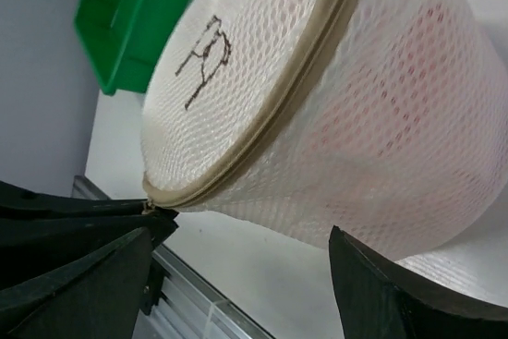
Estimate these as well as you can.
How far is the laundry bag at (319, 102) from where the fingertips are?
63 mm
